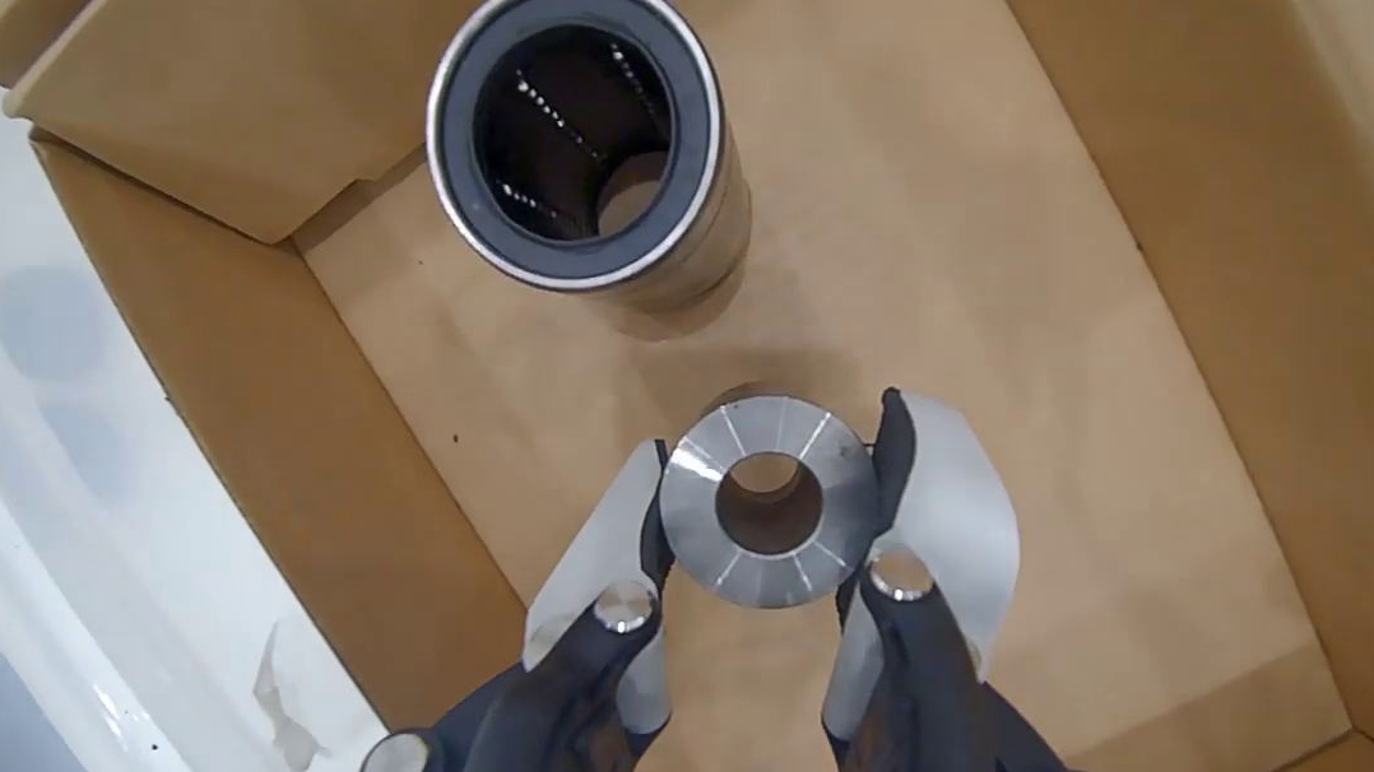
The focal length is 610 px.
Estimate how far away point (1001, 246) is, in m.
0.16
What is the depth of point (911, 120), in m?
0.15
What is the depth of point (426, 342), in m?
0.18
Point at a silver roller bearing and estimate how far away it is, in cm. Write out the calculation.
Location: (757, 526)
Edge pixels: (703, 584), (836, 418)
Apparent size = √((836 − 703)² + (584 − 418)²) = 213 px
True size ≈ 4.0 cm
Depth = focal length × true size / apparent size = 610 × 4.0 / 213 = 11.5 cm
